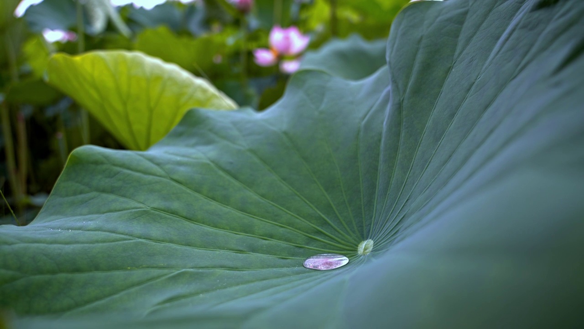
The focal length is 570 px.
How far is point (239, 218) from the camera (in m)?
0.69
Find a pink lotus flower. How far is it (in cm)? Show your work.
Location: (283, 49)
Endpoints: (258, 64), (307, 35)
Apparent span = √((307 − 258)² + (64 − 35)²) = 57 px
Actual span ≈ 13.8 cm
Distance = focal length × actual span ÷ apparent span = 570 × 13.8 ÷ 57 = 138.0 cm
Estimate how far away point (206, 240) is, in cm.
65.0
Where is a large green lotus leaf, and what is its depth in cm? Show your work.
Location: (133, 93)
Endpoints: (47, 74), (235, 107)
Apparent span = √((235 − 47)² + (107 − 74)²) = 191 px
Actual span ≈ 31.3 cm
Distance = focal length × actual span ÷ apparent span = 570 × 31.3 ÷ 191 = 93.4 cm
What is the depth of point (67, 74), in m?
0.91
